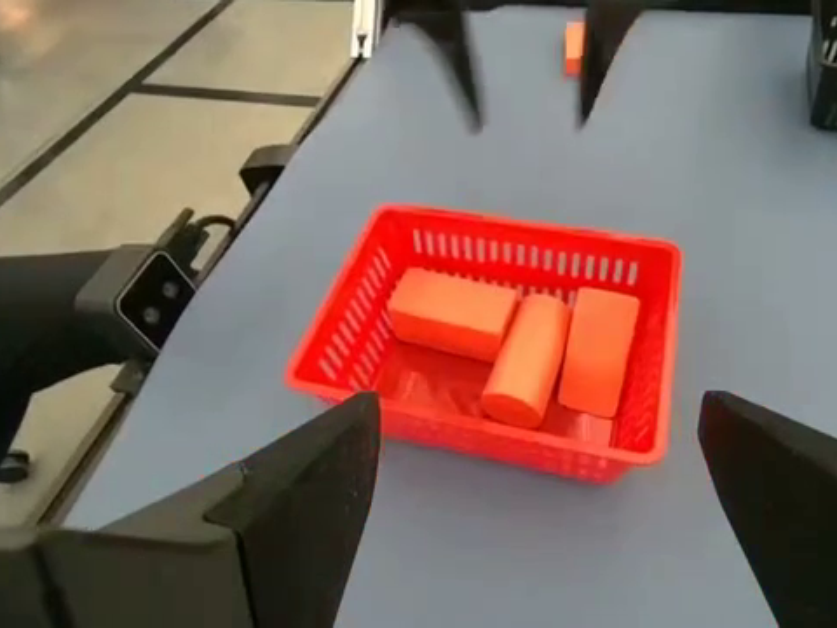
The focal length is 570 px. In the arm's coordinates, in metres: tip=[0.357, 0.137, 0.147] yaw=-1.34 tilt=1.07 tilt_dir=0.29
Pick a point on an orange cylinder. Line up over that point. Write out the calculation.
Orange cylinder: pixel (527, 365)
Spot straight below the gripper: (555, 602)
Error right in the image: about -0.005 m
Error up in the image: about 0.088 m
Image right, in the arm's axes = (cos(yaw), sin(yaw)) = (cos(-1.34), sin(-1.34)) = (0.229, -0.973)
Image up, in the arm's axes = (-sin(yaw), cos(yaw)) = (0.973, 0.229)
Move = error right * image right + error up * image up = -0.005 * (0.229, -0.973) + 0.088 * (0.973, 0.229) = (0.084, 0.025) m
Target = tip + move = (0.357, 0.137) + (0.084, 0.025) = (0.441, 0.162) m
Distance to move = sqrt(0.084^2 + 0.025^2) = 0.088 m
Lined up to begin with (within 0.02 m)? 0.088 >= 0.02, so no
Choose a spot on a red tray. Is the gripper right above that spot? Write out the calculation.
Red tray: pixel (539, 259)
Spot straight below the gripper: (555, 602)
Error right in the image: about 0.005 m (measured in the arm's xy plane; from this camera angle, the point appears left of the landing spot)
Error up in the image: about 0.143 m
Image right, in the arm's axes = (cos(yaw), sin(yaw)) = (cos(-1.34), sin(-1.34)) = (0.229, -0.973)
Image up, in the arm's axes = (-sin(yaw), cos(yaw)) = (0.973, 0.229)
Move = error right * image right + error up * image up = 0.005 * (0.229, -0.973) + 0.143 * (0.973, 0.229) = (0.140, 0.028) m
Target = tip + move = (0.357, 0.137) + (0.140, 0.028) = (0.497, 0.165) m
Distance to move = sqrt(0.140^2 + 0.028^2) = 0.143 m
Lined up (within 0.02 m)? 0.143 >= 0.02, so no
